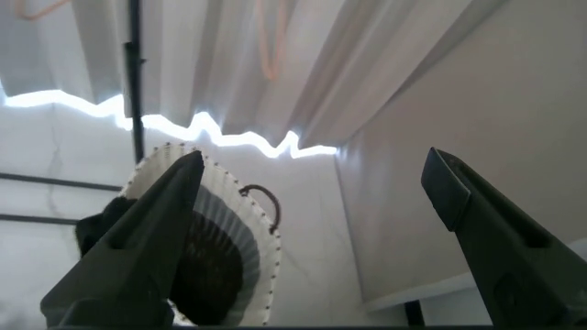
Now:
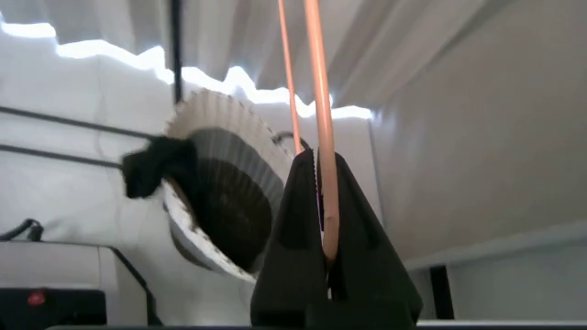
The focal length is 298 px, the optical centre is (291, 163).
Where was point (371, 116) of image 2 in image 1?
[336, 152]
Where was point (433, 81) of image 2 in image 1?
[391, 120]
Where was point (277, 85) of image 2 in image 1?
[243, 130]
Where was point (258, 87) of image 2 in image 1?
[224, 132]
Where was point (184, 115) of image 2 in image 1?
[146, 171]
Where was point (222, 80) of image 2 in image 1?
[187, 126]
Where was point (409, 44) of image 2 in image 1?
[367, 87]
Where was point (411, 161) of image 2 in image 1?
[377, 197]
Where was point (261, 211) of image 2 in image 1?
[231, 261]
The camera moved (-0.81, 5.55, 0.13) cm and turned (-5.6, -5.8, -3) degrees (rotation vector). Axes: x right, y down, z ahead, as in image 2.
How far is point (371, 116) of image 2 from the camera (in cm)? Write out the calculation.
In image 1: (336, 152)
Lens distortion: small
With the camera's turn undone = (336, 152) rotated by (5.6, 5.8, 3) degrees = (369, 125)
Disparity in y = 125 - 116 = 9 px, too small to triangulate
Estimated depth ≈ 155.7 cm
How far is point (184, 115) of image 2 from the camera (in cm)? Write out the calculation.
In image 1: (146, 171)
Lens distortion: small
With the camera's turn undone = (146, 171) rotated by (5.6, 5.8, 3) degrees = (182, 136)
Disparity in y = 136 - 115 = 21 px
Pixels from centre = 136 - 163 = -27 px
Depth = (focal length * move down - pixels from centre * move ahead) / disparity = (298 * 5.55 - (-27) * 0.13) / 21 = (1653.9 - (-3.51)) / 21 = 1657.41 / 21 = 78.9 cm
